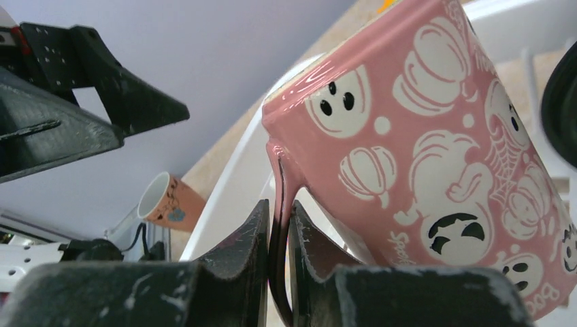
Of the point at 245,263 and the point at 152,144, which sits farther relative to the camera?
the point at 152,144

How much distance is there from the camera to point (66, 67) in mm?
238

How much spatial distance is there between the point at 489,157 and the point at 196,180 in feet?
1.954

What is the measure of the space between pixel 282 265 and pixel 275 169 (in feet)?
0.119

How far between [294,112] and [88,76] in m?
0.249

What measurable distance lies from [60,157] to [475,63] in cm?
21.4

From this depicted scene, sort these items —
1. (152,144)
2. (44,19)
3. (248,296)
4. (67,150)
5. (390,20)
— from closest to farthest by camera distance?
(248,296), (390,20), (67,150), (44,19), (152,144)

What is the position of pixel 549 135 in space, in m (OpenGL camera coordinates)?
(0.170, 0.019, -0.189)

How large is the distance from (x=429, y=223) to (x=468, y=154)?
0.025 meters

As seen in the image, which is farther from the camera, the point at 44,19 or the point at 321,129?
the point at 44,19

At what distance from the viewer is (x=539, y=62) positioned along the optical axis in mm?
187

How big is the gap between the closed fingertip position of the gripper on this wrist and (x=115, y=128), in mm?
108

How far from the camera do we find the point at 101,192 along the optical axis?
71.1 cm

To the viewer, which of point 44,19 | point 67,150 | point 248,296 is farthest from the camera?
point 44,19

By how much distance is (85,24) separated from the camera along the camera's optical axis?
1.717 ft

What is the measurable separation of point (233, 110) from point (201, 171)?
0.552 feet

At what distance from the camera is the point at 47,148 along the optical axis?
0.173 metres

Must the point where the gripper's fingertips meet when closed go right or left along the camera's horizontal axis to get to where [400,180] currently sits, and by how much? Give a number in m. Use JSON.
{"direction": "right", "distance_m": 0.040}

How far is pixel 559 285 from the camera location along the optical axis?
10.3 centimetres

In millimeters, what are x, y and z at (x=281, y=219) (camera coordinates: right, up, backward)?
(-3, -21, -116)

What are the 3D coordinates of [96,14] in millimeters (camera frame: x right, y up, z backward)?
(-344, 270, -520)

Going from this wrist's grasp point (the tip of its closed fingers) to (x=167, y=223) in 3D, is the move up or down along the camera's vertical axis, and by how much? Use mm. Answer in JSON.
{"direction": "down", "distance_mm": 69}

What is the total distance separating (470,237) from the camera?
0.096 m

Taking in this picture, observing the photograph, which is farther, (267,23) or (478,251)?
(267,23)

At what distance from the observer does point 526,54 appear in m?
0.186

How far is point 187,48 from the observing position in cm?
59.7

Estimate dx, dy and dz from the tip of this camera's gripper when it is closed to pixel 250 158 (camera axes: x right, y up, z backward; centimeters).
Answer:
(-3.2, 2.7, -12.8)
